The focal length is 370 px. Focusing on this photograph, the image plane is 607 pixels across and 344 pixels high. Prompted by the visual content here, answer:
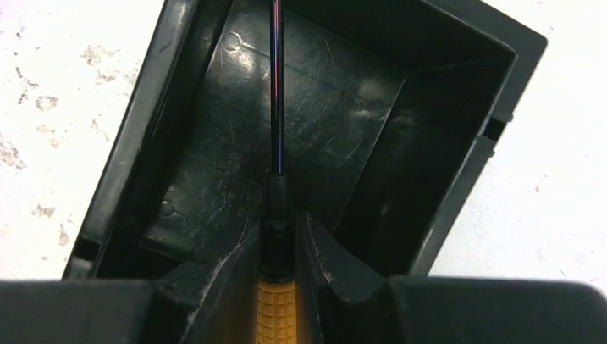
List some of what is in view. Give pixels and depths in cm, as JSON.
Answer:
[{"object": "bin", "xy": [140, 124], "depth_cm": 11.2}, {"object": "screwdriver", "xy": [277, 324], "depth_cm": 12.4}]

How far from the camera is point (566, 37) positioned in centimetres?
21.5

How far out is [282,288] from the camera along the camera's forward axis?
4.89 inches

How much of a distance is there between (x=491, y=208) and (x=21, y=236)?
0.265 m

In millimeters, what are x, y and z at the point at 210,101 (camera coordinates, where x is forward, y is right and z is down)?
(184, -47, -36)

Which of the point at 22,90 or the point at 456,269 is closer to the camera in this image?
the point at 22,90

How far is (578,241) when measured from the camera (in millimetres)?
244

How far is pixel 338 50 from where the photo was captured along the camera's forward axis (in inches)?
7.45

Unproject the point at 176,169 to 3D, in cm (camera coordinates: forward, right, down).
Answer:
(18.7, -6.6, -0.2)

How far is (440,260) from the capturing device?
22.9cm

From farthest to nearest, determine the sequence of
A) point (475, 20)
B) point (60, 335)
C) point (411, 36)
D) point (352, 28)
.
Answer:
point (352, 28) > point (411, 36) > point (475, 20) > point (60, 335)

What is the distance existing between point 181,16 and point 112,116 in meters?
0.093

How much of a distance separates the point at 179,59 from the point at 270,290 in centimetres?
8.1

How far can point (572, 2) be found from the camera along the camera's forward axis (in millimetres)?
211

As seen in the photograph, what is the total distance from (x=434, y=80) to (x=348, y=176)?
6.6 centimetres

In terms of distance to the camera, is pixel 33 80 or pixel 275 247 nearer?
pixel 275 247

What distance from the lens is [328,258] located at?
0.093m

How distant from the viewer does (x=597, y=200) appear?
240mm
